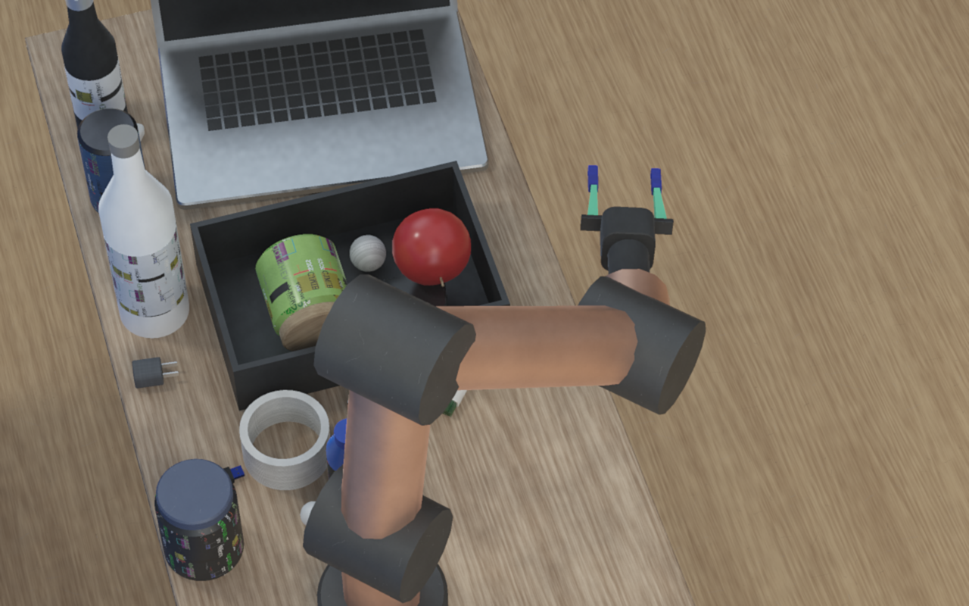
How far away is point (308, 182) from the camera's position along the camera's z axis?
114.37 inches

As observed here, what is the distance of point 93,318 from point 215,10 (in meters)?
0.864

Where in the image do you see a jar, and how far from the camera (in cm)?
[300, 287], 269.7 cm

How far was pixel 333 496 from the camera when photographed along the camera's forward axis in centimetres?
244.6

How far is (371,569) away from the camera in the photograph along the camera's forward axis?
7.998ft

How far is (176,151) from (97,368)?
825 mm

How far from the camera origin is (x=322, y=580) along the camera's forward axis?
2.588m

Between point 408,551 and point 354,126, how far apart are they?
69.0 cm

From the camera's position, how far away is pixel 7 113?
3.953m

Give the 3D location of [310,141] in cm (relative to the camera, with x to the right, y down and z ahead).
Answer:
(-19.7, -18.3, 293.9)

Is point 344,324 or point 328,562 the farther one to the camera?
point 328,562

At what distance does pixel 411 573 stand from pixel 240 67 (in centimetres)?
79.5

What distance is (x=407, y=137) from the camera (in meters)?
2.942

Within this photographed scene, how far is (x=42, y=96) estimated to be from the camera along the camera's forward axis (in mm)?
2992

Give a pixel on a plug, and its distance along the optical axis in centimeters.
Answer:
(151,372), 274.4 centimeters

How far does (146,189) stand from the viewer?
262.7cm

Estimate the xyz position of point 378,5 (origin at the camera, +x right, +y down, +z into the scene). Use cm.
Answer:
(-12.4, -34.7, 302.5)

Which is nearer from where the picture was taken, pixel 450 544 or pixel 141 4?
pixel 450 544

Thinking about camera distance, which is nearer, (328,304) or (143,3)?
(328,304)
